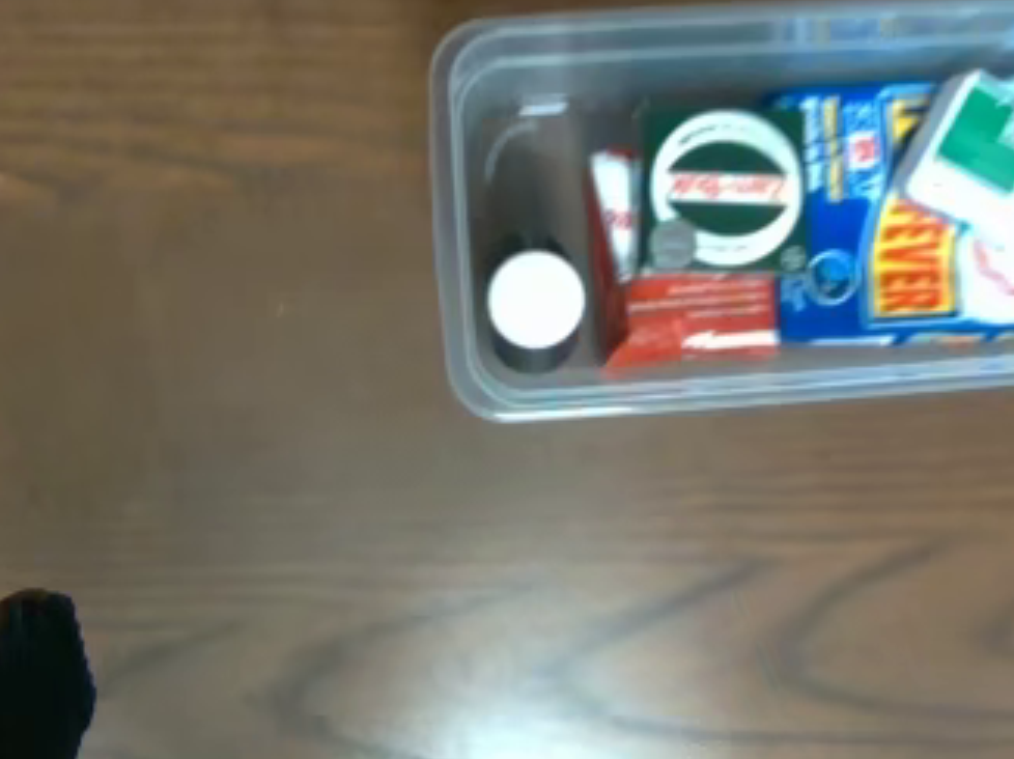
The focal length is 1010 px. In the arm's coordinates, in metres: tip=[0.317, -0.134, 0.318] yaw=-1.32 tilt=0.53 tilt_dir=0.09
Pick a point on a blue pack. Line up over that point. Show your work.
Blue pack: pixel (909, 281)
Where the gripper would land: (466, 411)
Offset right in the picture ≈ 0.176 m
Offset up in the picture ≈ 0.054 m
Picture right, in the arm's axes = (cos(yaw), sin(yaw)) = (cos(-1.32), sin(-1.32)) = (0.248, -0.969)
Picture up, in the arm's axes = (-sin(yaw), cos(yaw)) = (0.969, 0.248)
Move = offset right * picture right + offset up * picture up = 0.176 * (0.248, -0.969) + 0.054 * (0.969, 0.248) = (0.096, -0.157) m
Target = tip + move = (0.317, -0.134) + (0.096, -0.157) = (0.413, -0.291) m
Distance to move = sqrt(0.096^2 + (-0.157)^2) = 0.184 m
Lined up to begin with (within 0.02 m)? 0.184 >= 0.02, so no
